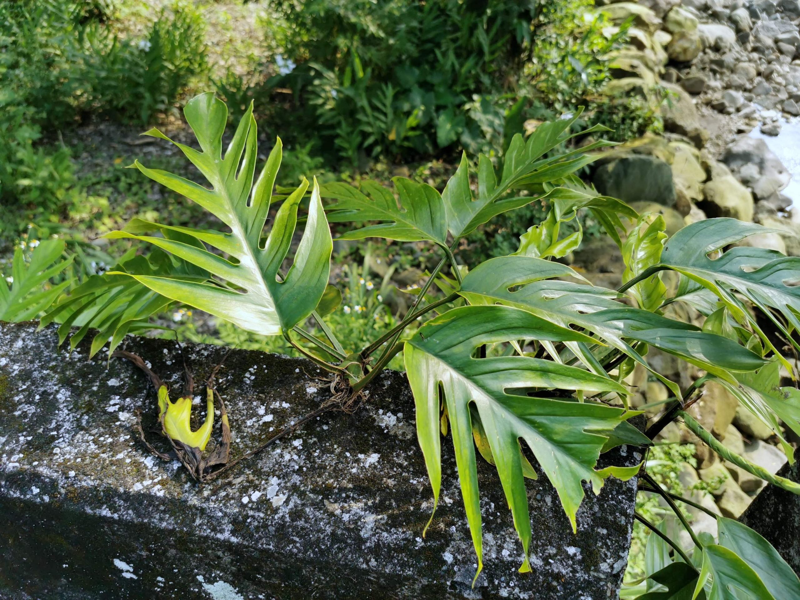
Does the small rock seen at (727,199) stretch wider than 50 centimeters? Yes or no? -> no
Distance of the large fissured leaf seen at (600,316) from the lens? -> approximately 111.4 centimeters
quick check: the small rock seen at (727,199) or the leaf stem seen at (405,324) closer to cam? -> the leaf stem
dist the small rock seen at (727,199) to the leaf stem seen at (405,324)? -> approximately 248.3 centimeters
